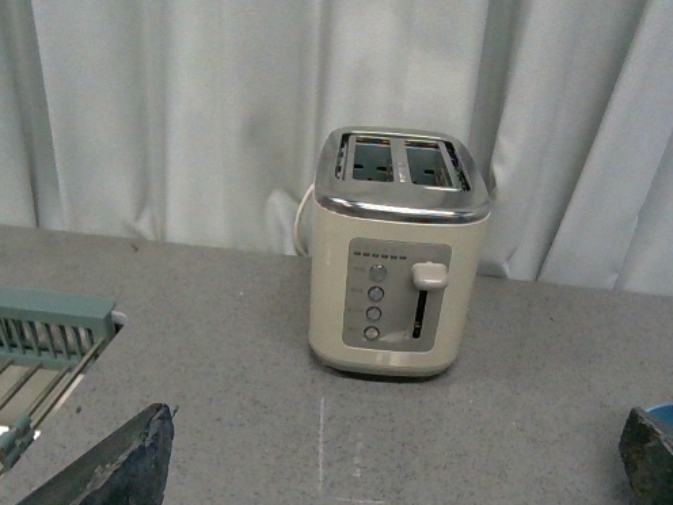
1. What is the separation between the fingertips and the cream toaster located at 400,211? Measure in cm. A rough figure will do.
The fingertips are 35 cm from the cream toaster located at 400,211.
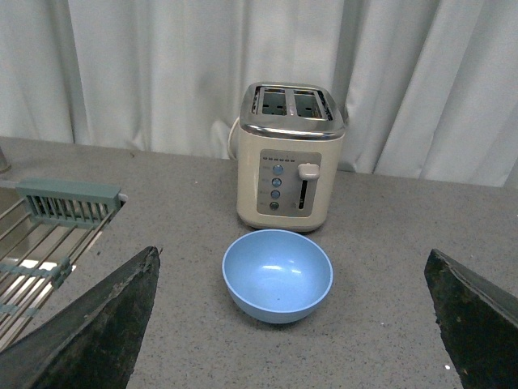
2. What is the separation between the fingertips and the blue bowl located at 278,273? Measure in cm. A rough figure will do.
The fingertips are 36 cm from the blue bowl located at 278,273.
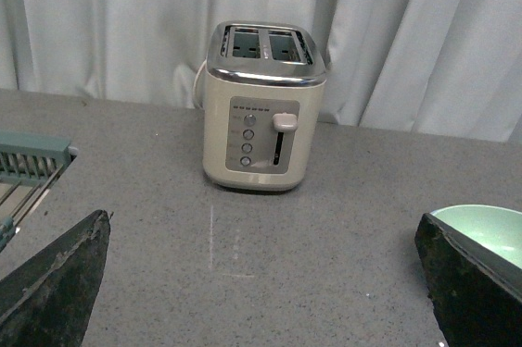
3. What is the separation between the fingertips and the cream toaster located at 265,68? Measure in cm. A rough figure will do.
The fingertips are 37 cm from the cream toaster located at 265,68.
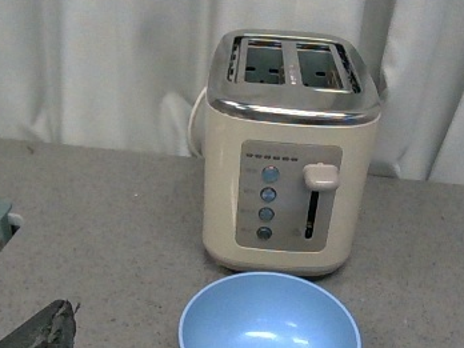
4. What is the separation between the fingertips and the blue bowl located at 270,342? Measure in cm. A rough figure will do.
The fingertips are 36 cm from the blue bowl located at 270,342.
